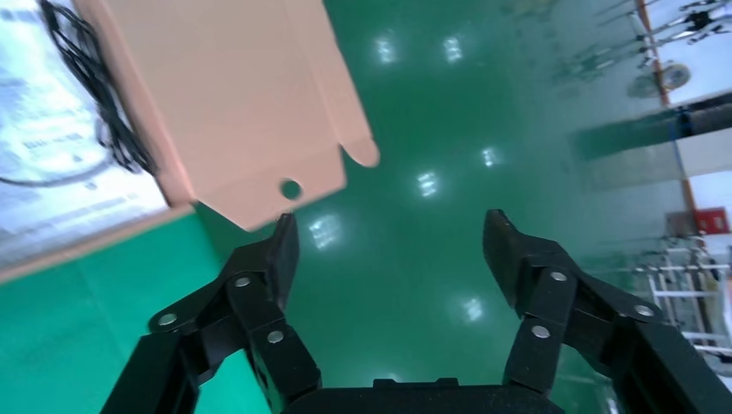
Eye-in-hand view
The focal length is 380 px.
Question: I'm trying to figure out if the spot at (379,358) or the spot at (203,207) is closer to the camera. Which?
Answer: the spot at (203,207)

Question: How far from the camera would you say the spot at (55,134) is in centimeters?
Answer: around 30.9 centimeters

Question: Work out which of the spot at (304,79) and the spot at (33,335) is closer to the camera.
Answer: the spot at (33,335)

